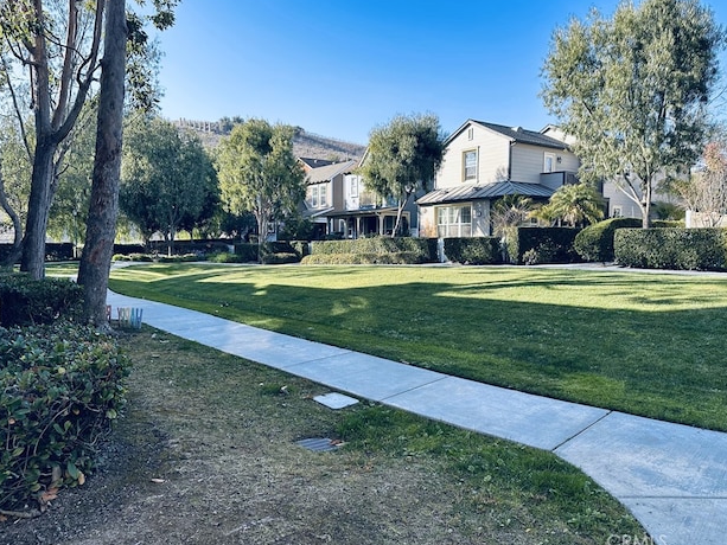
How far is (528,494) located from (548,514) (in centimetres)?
23

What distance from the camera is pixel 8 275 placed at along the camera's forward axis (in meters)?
7.52

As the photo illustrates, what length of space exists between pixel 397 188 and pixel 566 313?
18734 millimetres

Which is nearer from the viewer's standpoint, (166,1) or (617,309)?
(617,309)

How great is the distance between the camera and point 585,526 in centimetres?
262

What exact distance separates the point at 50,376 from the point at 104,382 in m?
0.32

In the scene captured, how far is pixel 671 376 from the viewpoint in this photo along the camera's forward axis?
18.0 ft

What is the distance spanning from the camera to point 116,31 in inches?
274

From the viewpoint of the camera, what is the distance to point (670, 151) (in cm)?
1739

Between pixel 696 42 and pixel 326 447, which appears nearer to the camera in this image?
pixel 326 447

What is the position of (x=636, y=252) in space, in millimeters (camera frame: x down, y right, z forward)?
(-649, 8981, 15502)

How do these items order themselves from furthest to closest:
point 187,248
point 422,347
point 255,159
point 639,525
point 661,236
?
point 187,248 > point 255,159 > point 661,236 > point 422,347 > point 639,525

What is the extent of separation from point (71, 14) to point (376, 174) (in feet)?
58.0

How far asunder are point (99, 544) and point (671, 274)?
14014mm

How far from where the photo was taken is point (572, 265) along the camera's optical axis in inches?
678

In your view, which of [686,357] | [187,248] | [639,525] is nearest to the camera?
[639,525]

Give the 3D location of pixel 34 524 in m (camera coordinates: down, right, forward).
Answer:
(1.35, -1.76, 2.58)

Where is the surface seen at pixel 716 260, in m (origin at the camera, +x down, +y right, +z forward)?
(-0.37, 10.39, 13.82)

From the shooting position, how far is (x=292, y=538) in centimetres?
248

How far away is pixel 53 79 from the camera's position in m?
12.8

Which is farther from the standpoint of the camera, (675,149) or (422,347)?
(675,149)

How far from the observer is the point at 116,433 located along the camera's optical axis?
384 cm

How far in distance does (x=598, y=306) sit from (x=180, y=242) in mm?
37056
